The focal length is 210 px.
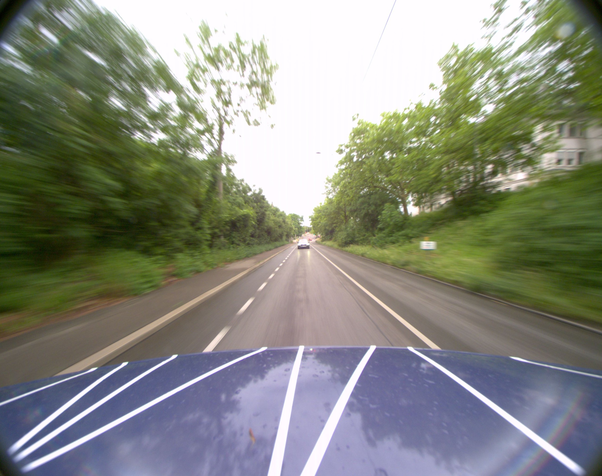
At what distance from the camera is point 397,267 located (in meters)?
11.7

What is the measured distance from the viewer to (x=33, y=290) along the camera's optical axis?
426cm

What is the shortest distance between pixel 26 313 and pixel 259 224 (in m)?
19.2

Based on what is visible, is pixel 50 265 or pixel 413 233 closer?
pixel 50 265

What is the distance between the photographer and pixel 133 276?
6.25 metres

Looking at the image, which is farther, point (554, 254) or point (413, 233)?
point (413, 233)

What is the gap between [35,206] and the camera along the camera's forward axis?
531 cm

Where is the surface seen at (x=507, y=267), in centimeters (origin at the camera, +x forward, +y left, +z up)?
(611, -594, -78)

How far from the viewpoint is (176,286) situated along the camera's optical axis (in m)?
7.01

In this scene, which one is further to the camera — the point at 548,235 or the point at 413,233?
the point at 413,233

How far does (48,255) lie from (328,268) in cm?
991

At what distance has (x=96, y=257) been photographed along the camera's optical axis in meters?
6.91

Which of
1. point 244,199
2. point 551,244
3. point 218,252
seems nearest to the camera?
point 551,244

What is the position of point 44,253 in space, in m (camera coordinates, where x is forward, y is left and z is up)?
(4.80, 5.85, -0.30)

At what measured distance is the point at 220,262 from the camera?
11.6 m

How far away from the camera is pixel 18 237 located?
4257 millimetres

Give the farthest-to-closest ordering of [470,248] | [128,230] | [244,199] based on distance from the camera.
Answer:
[244,199], [470,248], [128,230]

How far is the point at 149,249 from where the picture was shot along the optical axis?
8.18 m

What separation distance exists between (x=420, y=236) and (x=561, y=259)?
34.5 ft

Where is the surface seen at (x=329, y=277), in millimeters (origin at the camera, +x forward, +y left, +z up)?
(8813, -1131, -1552)

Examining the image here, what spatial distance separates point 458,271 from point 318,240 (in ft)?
226

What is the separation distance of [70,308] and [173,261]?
15.9 feet

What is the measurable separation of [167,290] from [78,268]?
7.71 feet
